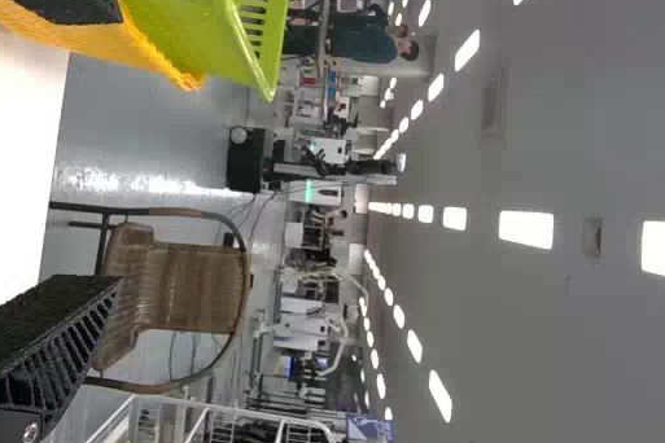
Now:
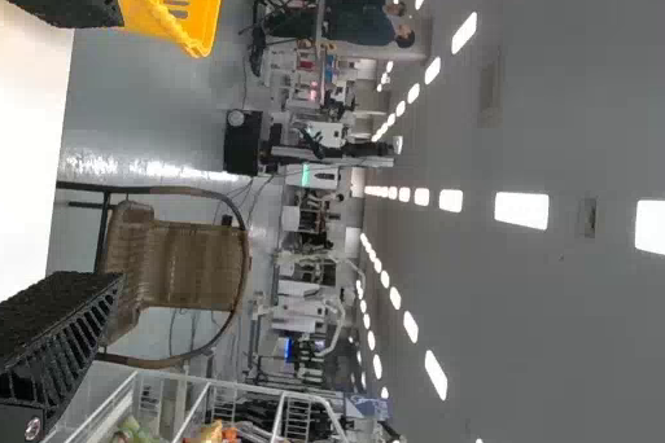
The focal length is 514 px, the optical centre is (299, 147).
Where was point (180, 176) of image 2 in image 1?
[183, 193]
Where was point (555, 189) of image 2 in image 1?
[559, 209]
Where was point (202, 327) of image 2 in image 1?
[202, 349]
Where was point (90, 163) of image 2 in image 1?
[90, 182]
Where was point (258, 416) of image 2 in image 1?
[259, 439]
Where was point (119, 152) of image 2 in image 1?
[121, 170]
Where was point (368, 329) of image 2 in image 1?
[372, 348]
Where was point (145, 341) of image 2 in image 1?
[144, 363]
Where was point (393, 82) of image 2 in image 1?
[396, 98]
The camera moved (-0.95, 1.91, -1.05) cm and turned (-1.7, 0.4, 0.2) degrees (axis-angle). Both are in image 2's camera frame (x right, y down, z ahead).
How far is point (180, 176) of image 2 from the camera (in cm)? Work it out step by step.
Same point in image 1: (183, 193)
Lens distortion: small
With the camera's turn undone = (183, 193) rotated by (1.7, -0.4, -0.2) degrees = (180, 178)
Disparity in y = 178 - 176 = 2 px, too small to triangulate
Depth by eye ~ 343.0 cm
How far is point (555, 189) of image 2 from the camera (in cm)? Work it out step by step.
Same point in image 1: (559, 209)
Lens distortion: small
With the camera's turn undone = (559, 209) rotated by (1.7, -0.4, -0.2) degrees = (554, 192)
Disparity in y = 192 - 189 = 3 px, too small to triangulate
Depth by eye ~ 387.5 cm
